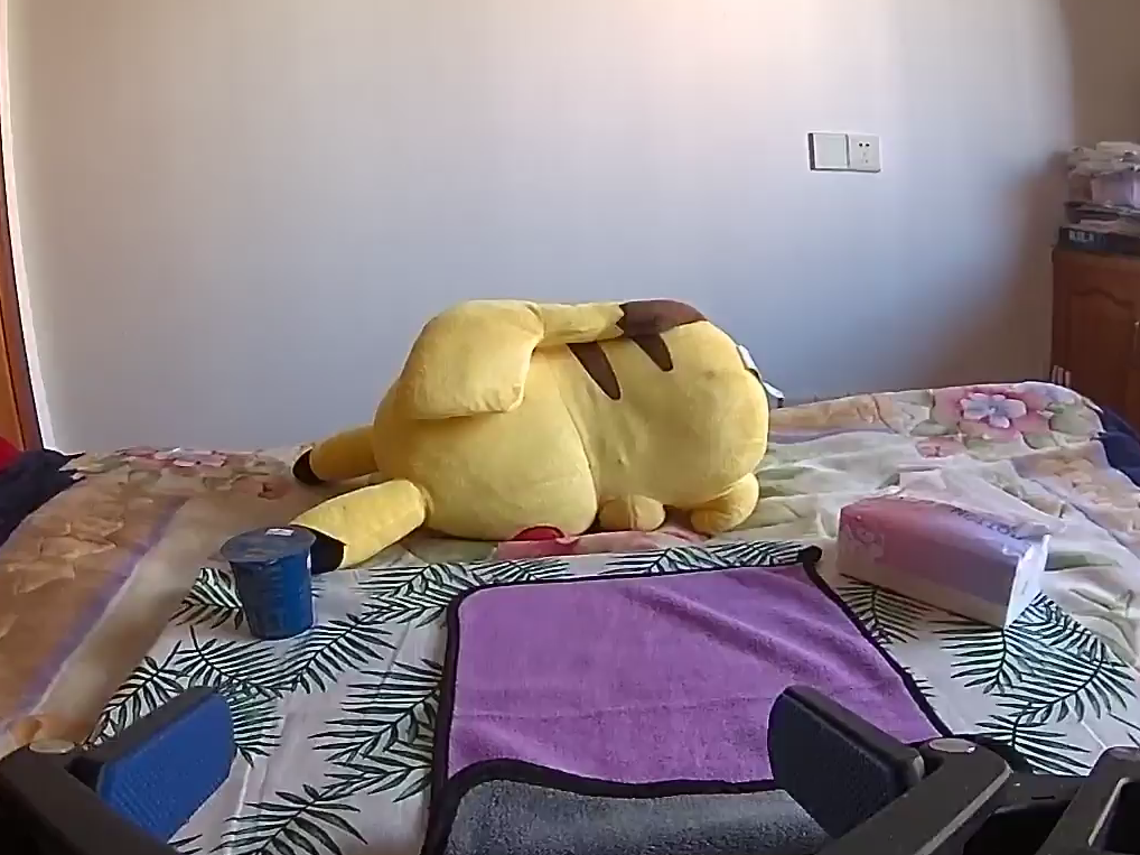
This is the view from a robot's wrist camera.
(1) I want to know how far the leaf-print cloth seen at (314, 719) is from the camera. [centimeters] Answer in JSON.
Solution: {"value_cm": 46.6}
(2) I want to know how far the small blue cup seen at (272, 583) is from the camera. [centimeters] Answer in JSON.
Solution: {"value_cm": 54.9}
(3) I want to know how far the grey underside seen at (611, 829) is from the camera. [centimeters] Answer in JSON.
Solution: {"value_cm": 34.0}
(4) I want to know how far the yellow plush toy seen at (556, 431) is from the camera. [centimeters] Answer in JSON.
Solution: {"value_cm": 74.4}
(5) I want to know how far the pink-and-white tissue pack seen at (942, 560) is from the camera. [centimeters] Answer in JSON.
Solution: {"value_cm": 53.0}
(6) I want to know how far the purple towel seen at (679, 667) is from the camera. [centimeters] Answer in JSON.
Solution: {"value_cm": 49.2}
